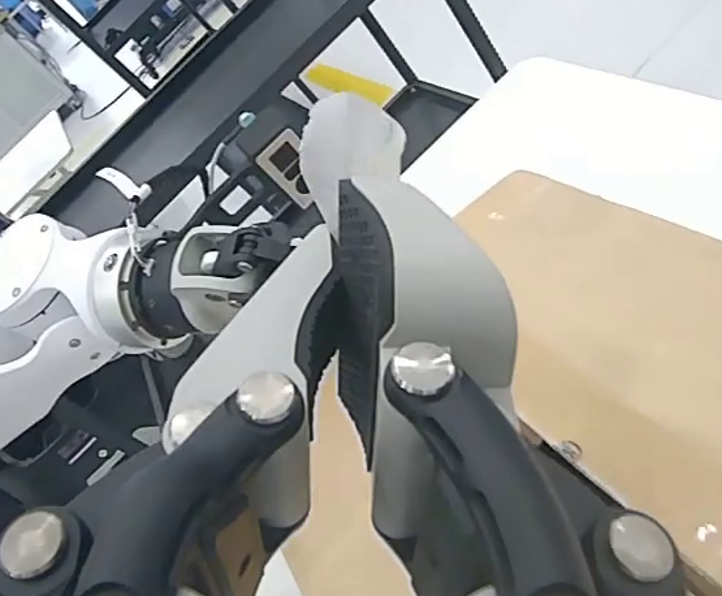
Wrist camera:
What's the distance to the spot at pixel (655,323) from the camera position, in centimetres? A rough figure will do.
About 26 centimetres
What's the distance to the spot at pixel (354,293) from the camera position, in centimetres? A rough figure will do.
About 11 centimetres
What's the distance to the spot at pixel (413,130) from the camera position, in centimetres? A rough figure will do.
About 116 centimetres
